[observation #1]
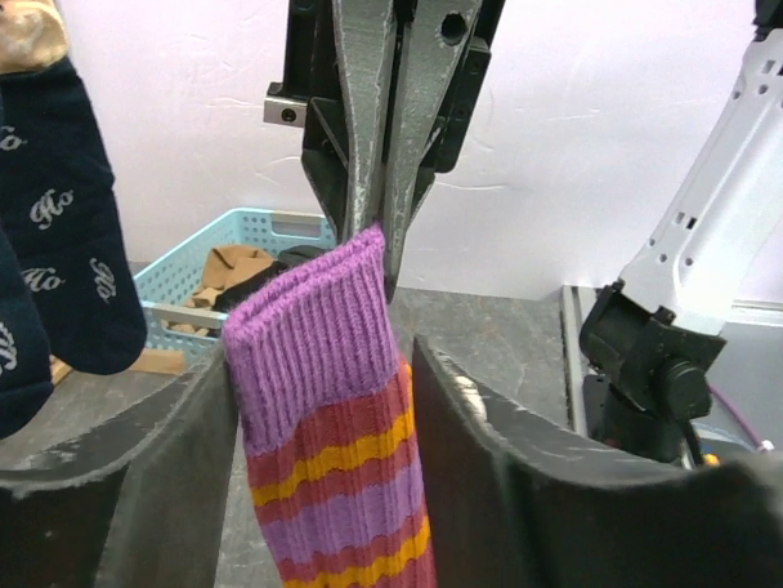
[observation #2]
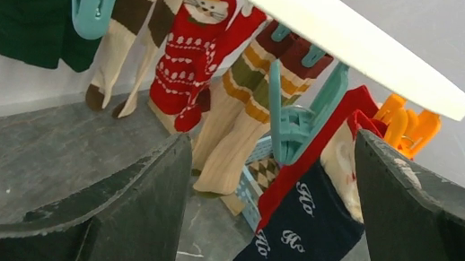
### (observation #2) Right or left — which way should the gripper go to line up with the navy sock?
right

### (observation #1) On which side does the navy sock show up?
left

